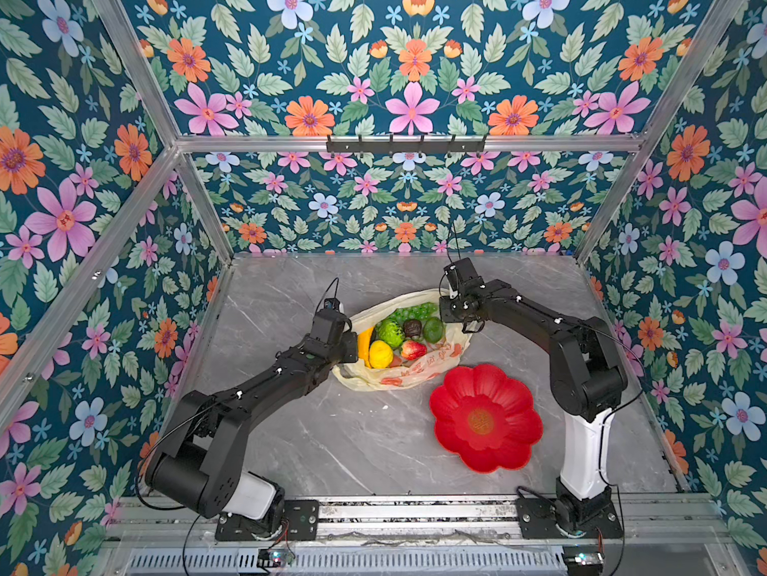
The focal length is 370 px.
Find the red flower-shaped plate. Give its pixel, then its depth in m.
(486, 417), 0.891 m
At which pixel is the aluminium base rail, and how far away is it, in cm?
(358, 537), 73.8 cm
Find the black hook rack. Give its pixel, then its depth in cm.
(360, 146), 93.5 cm
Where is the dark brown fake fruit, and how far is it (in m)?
(413, 328), 0.997 m
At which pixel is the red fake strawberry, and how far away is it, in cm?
(411, 349), 96.3 cm
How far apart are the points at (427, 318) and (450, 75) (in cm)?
60.0
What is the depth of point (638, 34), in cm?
77.7
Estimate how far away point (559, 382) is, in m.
0.56
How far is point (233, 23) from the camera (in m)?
0.76
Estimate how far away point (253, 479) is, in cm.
59.1
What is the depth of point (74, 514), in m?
0.68
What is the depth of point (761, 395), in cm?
68.4
